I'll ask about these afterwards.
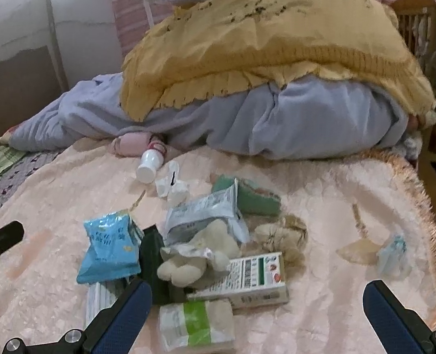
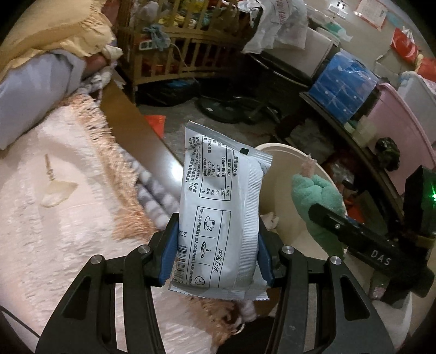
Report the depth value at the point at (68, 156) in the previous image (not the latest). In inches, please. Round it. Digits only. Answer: 29
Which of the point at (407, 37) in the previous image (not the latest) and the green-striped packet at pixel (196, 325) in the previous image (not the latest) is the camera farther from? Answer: point at (407, 37) in the previous image (not the latest)
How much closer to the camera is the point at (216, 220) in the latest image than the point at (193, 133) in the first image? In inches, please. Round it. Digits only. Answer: 17
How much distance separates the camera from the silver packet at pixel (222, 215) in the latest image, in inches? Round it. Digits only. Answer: 4
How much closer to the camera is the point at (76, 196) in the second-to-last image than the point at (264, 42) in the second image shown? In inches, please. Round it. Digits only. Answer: 5
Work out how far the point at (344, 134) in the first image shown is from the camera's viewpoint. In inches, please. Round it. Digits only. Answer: 14
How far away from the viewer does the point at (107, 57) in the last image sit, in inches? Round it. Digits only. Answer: 10
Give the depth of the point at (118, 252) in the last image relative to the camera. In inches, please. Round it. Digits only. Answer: 5
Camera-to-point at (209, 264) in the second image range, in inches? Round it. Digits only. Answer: 4
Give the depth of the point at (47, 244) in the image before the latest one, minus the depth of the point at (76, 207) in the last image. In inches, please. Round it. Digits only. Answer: 10
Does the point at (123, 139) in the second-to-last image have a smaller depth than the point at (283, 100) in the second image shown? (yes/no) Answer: yes
